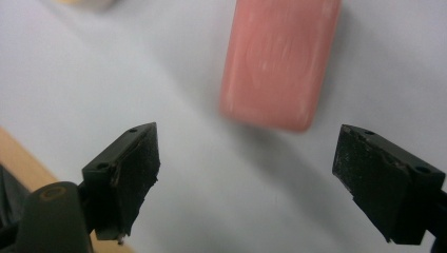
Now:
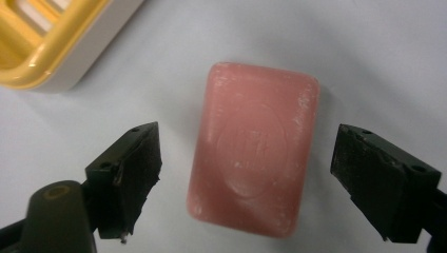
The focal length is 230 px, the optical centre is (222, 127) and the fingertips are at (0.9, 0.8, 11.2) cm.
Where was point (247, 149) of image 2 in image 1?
[273, 52]
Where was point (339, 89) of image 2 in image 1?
[361, 6]
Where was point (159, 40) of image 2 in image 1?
out of view
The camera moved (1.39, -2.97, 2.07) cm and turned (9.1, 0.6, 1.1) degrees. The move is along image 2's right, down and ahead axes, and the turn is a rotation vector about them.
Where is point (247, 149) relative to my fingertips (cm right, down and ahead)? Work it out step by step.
Match in image 1: (273, 52)
Lens distortion: small
Without the rotation = (273, 52) rotated by (-9.1, -0.6, -1.1) degrees = (268, 90)
Parallax in y = 90 - 149 = -59 px
Pixels from centre = 90 - 127 = -37 px
Depth = (focal length × move down - pixels from centre × move ahead) / parallax = (230 × (-2.97) - (-37) × 2.07) / (-59) = (-683.1 - (-76.59)) / (-59) = -606.51 / (-59) = 10.3 cm
Right of the camera = (x - centre x) × depth / focal length = (247 - 222) × 10.3 / 230 = 1.1 cm
Down from the camera = (y - centre y) × depth / focal length = (149 - 127) × 10.3 / 230 = 1.0 cm
Offset = (right, down, depth) - fingertips = (1.1, 1.0, 10.3) - (0.9, 0.8, 11.2) = (0.2, 0.2, -0.9) cm
If I closed now, would that point be between the fingertips? yes
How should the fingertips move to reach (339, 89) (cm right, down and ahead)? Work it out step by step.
Match in image 1: (361, 6)
Lens distortion: small
Without the rotation = (361, 6) rotated by (-9.1, -0.6, -1.1) degrees = (347, 48)
Parallax in y = 48 - 89 = -41 px
Pixels from centre = 48 - 127 = -79 px
Depth = (focal length × move down - pixels from centre × move ahead) / parallax = (230 × (-2.97) - (-79) × 2.07) / (-41) = (-683.1 - (-163.53)) / (-41) = -519.57 / (-41) = 12.7 cm
Right of the camera = (x - centre x) × depth / focal length = (339 - 222) × 12.7 / 230 = 6.5 cm
Down from the camera = (y - centre y) × depth / focal length = (89 - 127) × 12.7 / 230 = -2.1 cm
Offset = (right, down, depth) - fingertips = (6.5, -2.1, 12.7) - (0.9, 0.8, 11.2) = (5.6, -2.9, 1.5) cm
If I closed now, would that point be between the fingertips? no
